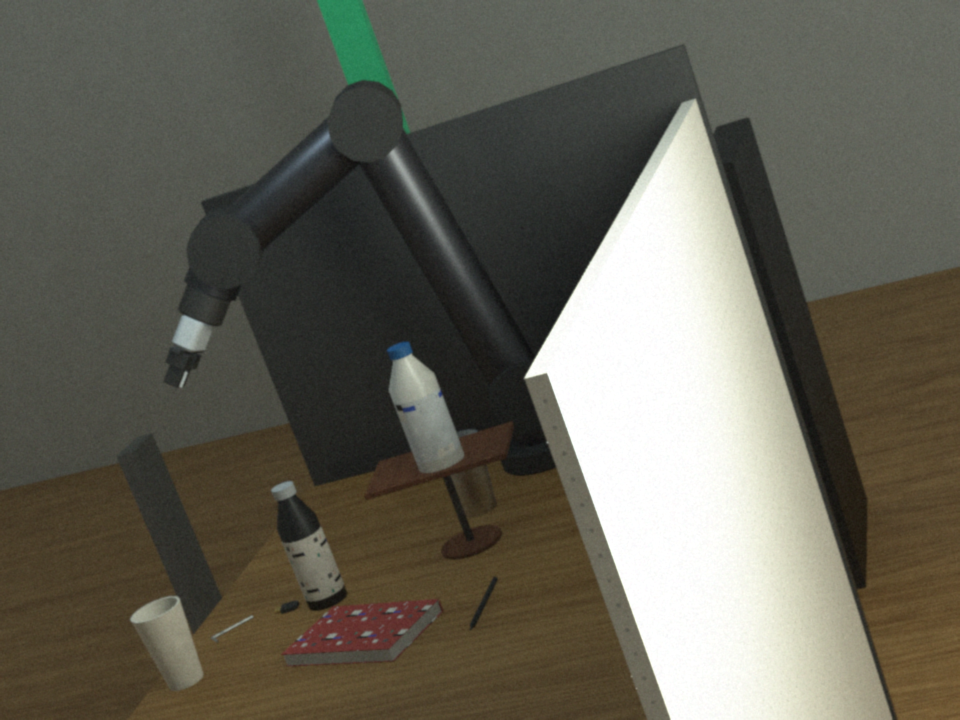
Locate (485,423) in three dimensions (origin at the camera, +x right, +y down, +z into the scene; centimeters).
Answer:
(0.9, 10.2, 267.9)

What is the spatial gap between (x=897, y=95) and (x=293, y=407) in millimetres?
2952

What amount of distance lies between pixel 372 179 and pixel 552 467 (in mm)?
487

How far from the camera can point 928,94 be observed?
5044 millimetres

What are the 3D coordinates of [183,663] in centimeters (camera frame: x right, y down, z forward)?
(-37.4, 38.3, 209.6)

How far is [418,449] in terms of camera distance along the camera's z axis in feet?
7.043

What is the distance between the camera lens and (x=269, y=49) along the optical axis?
570.4 cm

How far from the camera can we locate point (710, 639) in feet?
5.295

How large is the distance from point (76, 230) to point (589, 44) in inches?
84.13

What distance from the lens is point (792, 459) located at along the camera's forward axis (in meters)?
2.378

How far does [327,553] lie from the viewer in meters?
2.193

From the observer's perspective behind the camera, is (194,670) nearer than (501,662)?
No

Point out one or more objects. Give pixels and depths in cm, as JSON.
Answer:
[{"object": "bottle", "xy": [307, 550], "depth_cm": 217.4}, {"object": "pen", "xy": [483, 602], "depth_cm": 201.9}]

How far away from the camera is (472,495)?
2318mm

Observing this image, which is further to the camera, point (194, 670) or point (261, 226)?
point (261, 226)

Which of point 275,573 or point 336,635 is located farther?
point 275,573

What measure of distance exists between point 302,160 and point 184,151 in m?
3.757

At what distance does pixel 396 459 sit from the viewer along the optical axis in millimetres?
2258
